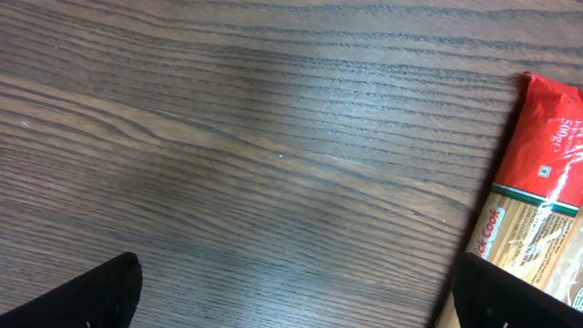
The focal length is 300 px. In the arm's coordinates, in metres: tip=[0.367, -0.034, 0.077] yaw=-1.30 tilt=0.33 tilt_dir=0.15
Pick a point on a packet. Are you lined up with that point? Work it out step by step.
Packet: at (526, 237)
Spot straight below the gripper: (285, 202)
Offset right in the picture ≈ 0.136 m
Offset up in the picture ≈ -0.014 m
Picture right, in the arm's axes = (cos(yaw), sin(yaw)) = (cos(-1.30), sin(-1.30)) = (0.267, -0.964)
Picture up, in the arm's axes = (-sin(yaw), cos(yaw)) = (0.964, 0.267)
Move = offset right × picture right + offset up × picture up = 0.136 × (0.267, -0.964) + (-0.014) × (0.964, 0.267) = (0.023, -0.135) m
Target = tip + move = (0.367, -0.034) + (0.023, -0.135) = (0.390, -0.169) m
Length of the move = √(0.023² + (-0.135)²) = 0.137 m
Lined up (within 0.02 m)? 0.137 ≥ 0.02, so no
